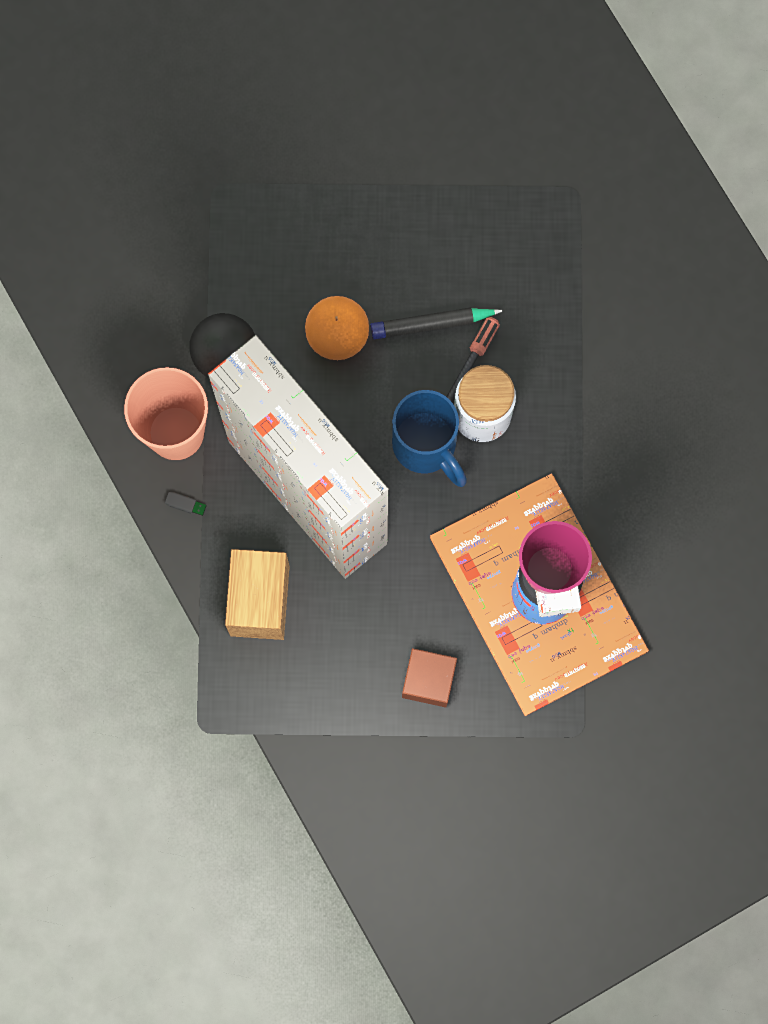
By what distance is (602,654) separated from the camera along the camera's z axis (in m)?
2.33

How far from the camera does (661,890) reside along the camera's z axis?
2291mm

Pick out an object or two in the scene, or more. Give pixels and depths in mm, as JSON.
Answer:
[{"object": "cup", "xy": [167, 412], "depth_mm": 2384}]

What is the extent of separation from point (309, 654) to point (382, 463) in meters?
0.22

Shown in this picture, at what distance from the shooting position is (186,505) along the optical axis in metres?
2.36

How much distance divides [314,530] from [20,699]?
110.7cm

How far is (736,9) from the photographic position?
3453 mm

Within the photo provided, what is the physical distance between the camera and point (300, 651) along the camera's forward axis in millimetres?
2337

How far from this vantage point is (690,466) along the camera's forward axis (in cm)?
237.8

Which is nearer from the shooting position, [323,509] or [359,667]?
[323,509]

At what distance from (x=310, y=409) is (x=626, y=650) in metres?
0.47

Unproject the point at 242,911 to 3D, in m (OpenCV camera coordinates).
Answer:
(-0.204, 0.577, 3.185)

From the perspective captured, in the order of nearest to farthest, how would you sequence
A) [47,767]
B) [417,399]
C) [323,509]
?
[323,509] < [417,399] < [47,767]

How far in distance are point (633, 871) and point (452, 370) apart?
56.9 centimetres

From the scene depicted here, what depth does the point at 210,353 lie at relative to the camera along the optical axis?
2330 mm

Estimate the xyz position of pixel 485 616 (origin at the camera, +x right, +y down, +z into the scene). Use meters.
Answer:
(0.107, 0.111, 2.333)

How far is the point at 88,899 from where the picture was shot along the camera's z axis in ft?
10.46
